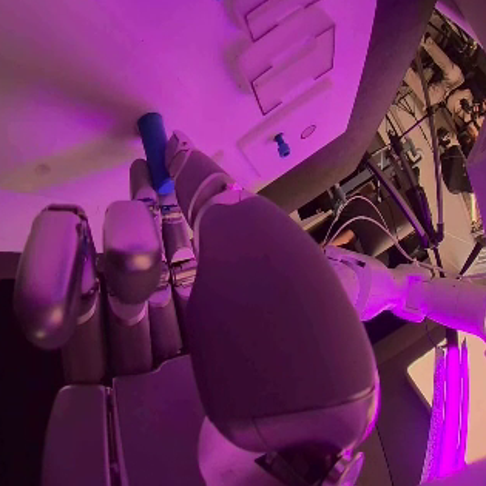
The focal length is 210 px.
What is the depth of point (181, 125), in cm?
15.2
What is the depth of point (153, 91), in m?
0.12
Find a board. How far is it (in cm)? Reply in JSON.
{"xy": [54, 60], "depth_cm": 6.9}
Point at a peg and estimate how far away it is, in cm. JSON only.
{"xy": [155, 150], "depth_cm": 11.8}
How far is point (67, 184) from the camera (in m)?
0.14
